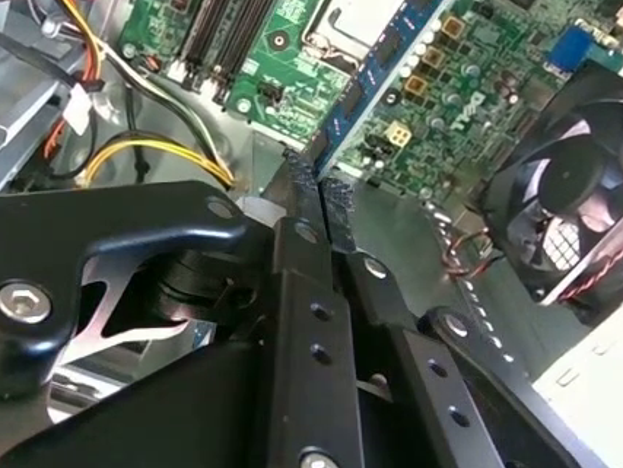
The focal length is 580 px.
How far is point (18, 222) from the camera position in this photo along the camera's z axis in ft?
0.272

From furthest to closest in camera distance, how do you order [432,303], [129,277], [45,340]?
1. [432,303]
2. [129,277]
3. [45,340]

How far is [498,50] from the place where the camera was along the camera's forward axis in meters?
0.338

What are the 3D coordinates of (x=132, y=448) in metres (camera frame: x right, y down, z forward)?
(-0.020, 0.024, 0.063)

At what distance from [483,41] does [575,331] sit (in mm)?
169

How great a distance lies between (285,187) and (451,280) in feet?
0.678

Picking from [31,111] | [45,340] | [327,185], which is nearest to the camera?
[45,340]

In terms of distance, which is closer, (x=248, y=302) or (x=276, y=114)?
(x=248, y=302)

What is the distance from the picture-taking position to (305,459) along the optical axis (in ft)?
0.212

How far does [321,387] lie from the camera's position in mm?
77

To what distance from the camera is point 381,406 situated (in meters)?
0.090

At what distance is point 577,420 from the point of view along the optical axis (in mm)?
276

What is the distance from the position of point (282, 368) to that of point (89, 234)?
3.7cm

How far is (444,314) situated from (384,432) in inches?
1.66

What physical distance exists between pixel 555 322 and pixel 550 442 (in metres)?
0.190

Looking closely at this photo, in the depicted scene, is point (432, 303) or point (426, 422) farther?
point (432, 303)

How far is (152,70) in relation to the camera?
322 millimetres

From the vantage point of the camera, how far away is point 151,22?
313 mm

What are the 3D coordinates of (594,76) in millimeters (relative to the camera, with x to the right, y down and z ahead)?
(133, -74, 284)

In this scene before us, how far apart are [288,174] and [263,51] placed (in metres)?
0.197

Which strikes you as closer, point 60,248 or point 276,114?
point 60,248

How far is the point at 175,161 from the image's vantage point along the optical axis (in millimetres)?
369

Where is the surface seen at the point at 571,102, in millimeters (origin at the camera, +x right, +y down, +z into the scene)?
(128, -65, 298)
